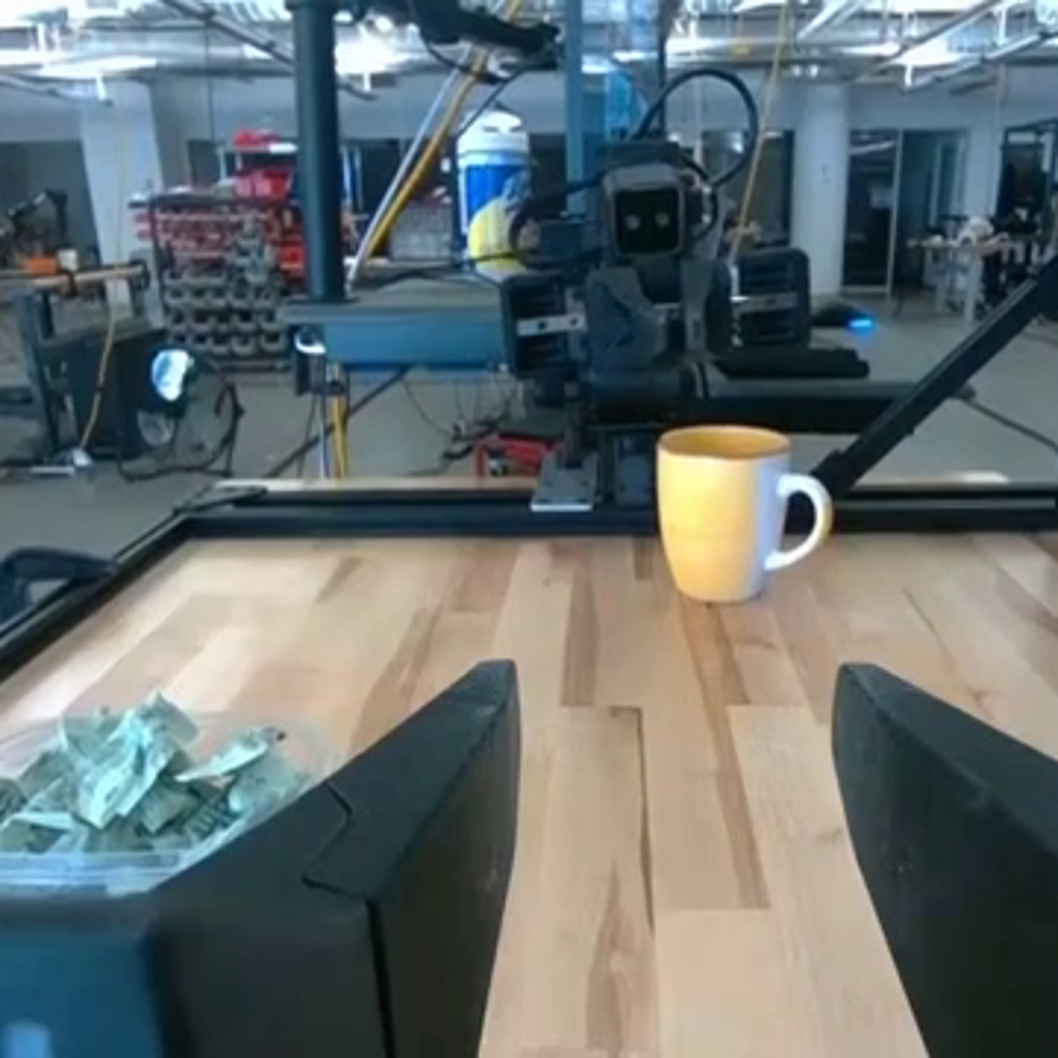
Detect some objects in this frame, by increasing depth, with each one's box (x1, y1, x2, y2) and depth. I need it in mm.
- green tea bag: [135, 782, 200, 835]; 316 mm
- green tea bag: [176, 791, 235, 843]; 322 mm
- green tea bag: [226, 752, 309, 817]; 338 mm
- green tea bag: [18, 746, 73, 796]; 348 mm
- green tea bag: [59, 708, 118, 767]; 354 mm
- yellow mug: [658, 426, 832, 602]; 482 mm

